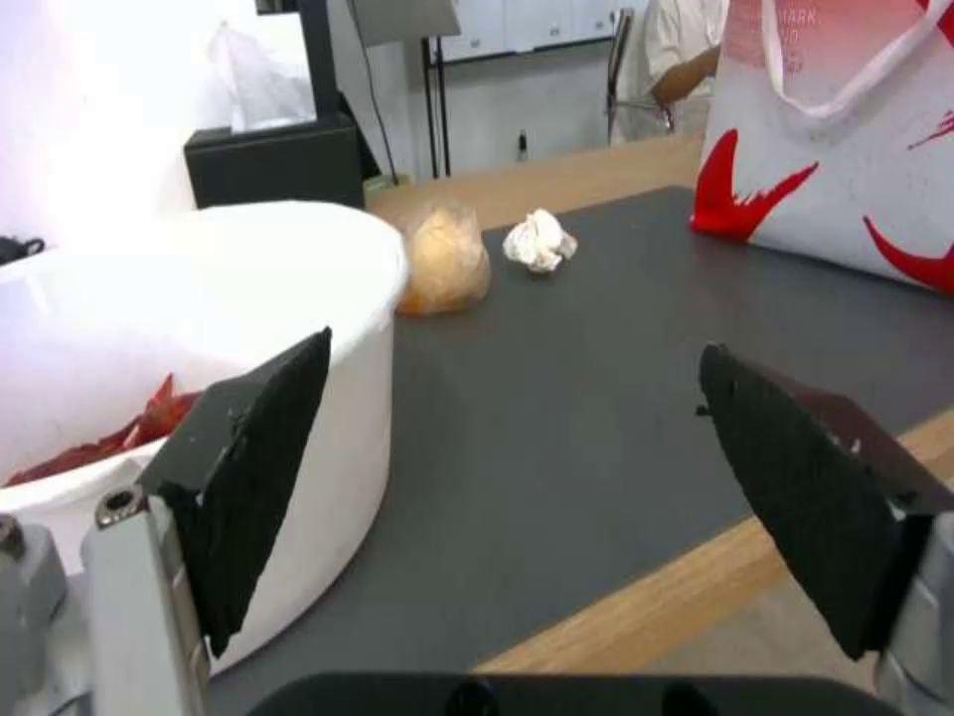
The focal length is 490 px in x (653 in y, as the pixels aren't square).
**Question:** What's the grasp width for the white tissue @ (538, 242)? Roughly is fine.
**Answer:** Approximately 0.05m.

